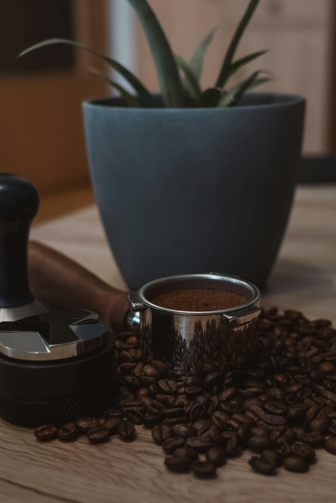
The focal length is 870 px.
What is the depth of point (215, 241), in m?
0.60
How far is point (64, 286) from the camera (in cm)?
58.3
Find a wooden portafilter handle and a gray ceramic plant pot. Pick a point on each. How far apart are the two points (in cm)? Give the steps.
Wooden portafilter handle: at (72, 286), depth ≈ 58.0 cm
Gray ceramic plant pot: at (195, 184), depth ≈ 58.3 cm
Offset in the image plane ≈ 10.6 cm
Depth offset = 58.3 − 58.0 = 0.3 cm
Distance = √(offset in the image plane² + depth offset²) = √(10.6² + 0.3²) = 10.6 cm
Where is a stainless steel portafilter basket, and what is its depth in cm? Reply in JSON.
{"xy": [196, 326], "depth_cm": 47.7}
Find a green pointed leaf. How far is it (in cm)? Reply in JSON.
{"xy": [108, 60], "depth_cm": 59.3}
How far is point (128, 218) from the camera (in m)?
0.61
